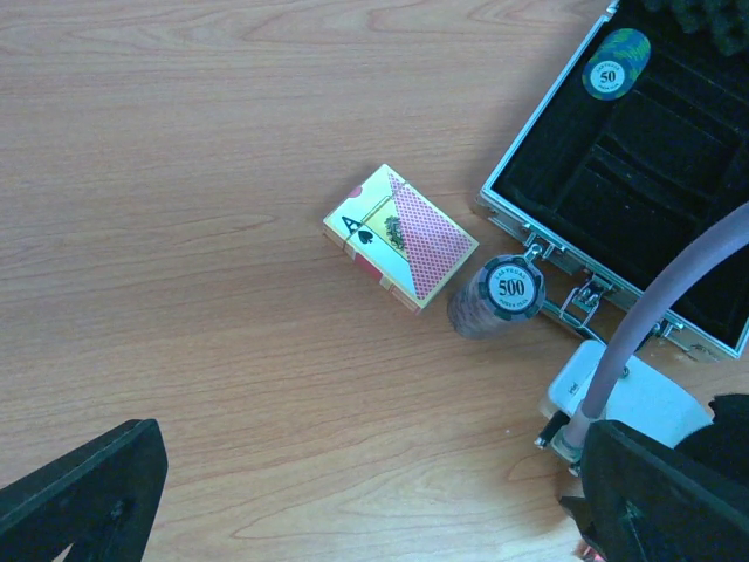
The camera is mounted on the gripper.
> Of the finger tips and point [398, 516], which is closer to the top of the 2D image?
The finger tips.
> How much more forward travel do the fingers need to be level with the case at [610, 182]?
11.2 inches.
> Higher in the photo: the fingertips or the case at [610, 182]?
The case at [610, 182].
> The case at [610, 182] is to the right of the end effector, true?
Yes.
